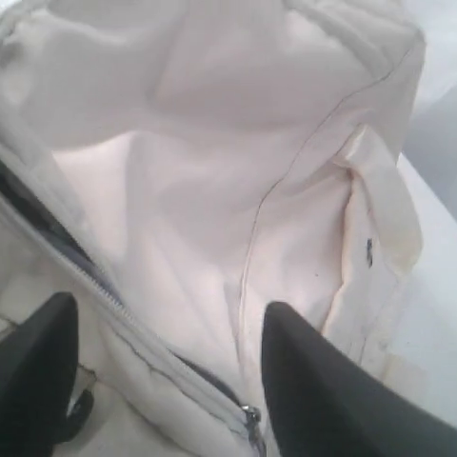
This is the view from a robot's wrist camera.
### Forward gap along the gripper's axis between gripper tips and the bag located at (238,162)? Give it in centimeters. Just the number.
22.8

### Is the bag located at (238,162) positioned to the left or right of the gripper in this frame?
right

